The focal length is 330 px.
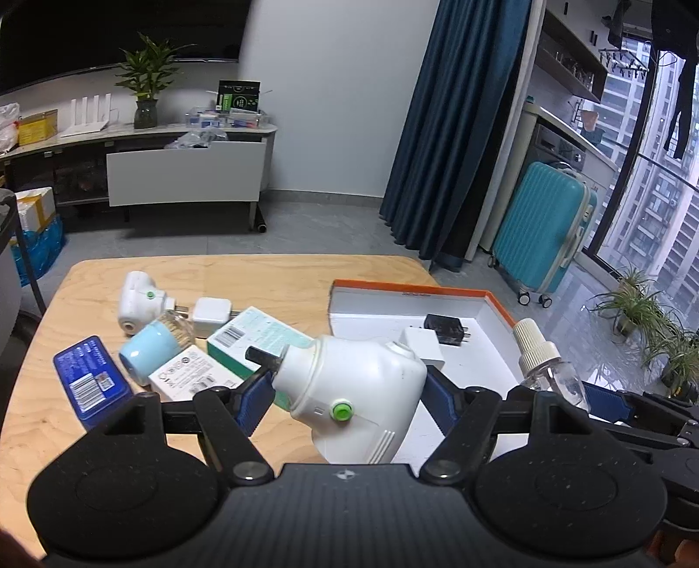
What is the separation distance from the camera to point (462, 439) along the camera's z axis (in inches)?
2.75

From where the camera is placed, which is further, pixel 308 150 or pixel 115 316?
pixel 308 150

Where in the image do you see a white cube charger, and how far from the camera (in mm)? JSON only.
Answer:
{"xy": [210, 315], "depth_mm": 291}

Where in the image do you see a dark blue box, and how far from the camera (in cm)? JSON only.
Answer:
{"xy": [90, 380], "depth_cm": 18.8}

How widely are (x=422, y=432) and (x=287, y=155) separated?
1.460 metres

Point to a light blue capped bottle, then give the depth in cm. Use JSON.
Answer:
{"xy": [153, 350], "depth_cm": 22.5}

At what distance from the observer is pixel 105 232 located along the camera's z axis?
1039mm

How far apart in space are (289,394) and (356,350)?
30 millimetres

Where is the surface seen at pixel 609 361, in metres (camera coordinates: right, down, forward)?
(1.129, 0.258, 1.052)

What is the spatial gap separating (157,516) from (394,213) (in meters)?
1.595

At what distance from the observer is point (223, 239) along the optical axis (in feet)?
3.869

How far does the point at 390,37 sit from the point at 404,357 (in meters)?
1.607

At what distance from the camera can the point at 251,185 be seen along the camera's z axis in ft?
3.453

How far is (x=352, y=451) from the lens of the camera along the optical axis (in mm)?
118

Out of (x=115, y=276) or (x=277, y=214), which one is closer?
(x=115, y=276)

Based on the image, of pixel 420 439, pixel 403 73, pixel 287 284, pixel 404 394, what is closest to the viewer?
pixel 404 394

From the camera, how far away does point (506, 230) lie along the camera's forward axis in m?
1.354

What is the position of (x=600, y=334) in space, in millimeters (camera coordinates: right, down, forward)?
(1214, 161, 1211)

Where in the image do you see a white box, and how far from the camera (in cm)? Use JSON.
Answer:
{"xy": [192, 372], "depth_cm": 23.2}

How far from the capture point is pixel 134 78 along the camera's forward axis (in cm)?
80.0

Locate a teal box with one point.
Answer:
(258, 339)

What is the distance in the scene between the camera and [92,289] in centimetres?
31.0

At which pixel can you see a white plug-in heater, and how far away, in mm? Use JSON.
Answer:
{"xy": [354, 389], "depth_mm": 116}
